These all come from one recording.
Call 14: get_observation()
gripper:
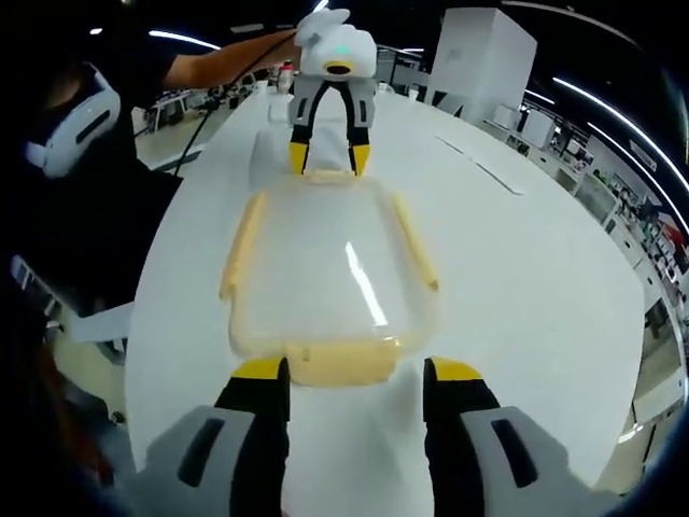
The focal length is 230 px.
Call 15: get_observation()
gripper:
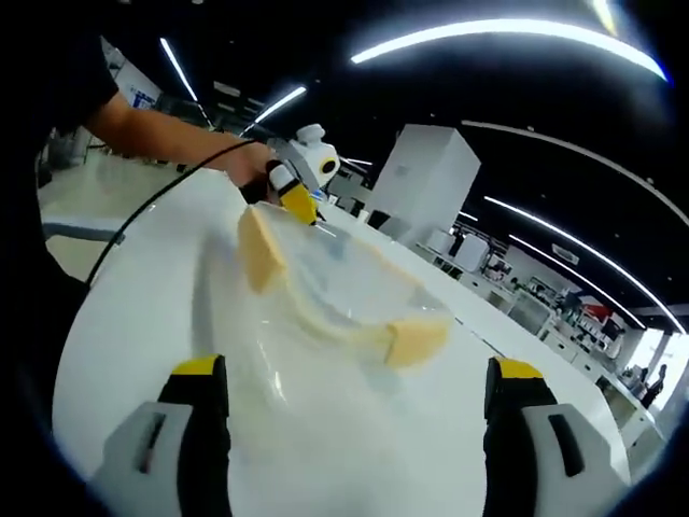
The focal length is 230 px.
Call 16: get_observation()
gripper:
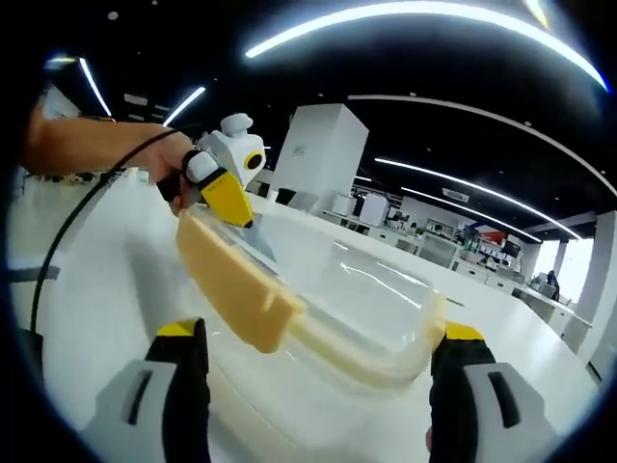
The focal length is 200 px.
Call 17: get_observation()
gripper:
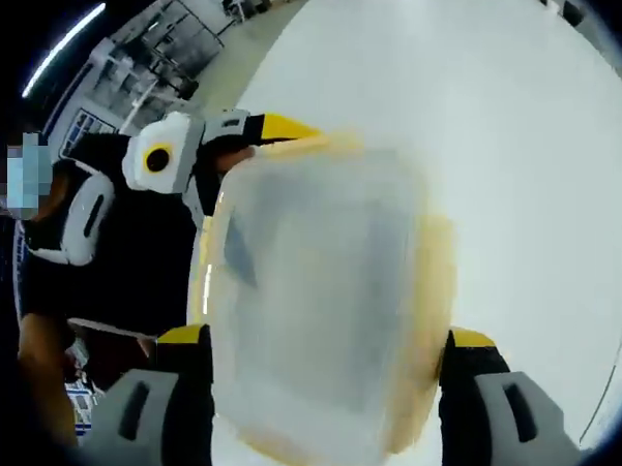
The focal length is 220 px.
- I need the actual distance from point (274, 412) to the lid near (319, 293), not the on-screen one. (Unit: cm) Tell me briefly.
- Straight line: 14.6 centimetres.
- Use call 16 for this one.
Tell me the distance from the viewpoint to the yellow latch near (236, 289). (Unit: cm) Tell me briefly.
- 6.6 centimetres or so.
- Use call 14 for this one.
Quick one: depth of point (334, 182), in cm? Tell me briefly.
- Somewhere near 26.2 centimetres.
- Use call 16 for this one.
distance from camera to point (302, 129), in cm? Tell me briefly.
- 333.5 centimetres.
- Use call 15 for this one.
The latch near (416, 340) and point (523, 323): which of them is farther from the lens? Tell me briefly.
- point (523, 323)
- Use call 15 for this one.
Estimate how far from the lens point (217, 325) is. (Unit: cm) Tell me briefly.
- 14.8 centimetres or so.
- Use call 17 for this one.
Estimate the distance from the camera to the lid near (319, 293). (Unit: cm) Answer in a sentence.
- The camera is 18.2 centimetres from the lid near (319, 293).
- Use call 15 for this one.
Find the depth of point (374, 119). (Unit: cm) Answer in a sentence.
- Its depth is about 385.2 centimetres.
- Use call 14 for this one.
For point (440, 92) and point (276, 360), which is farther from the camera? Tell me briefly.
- Probably point (440, 92).
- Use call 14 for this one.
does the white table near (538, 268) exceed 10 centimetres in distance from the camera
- yes
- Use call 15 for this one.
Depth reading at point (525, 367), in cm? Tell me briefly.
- About 7.5 centimetres from the camera.
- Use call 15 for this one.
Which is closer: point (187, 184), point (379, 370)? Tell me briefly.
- Should be point (379, 370).
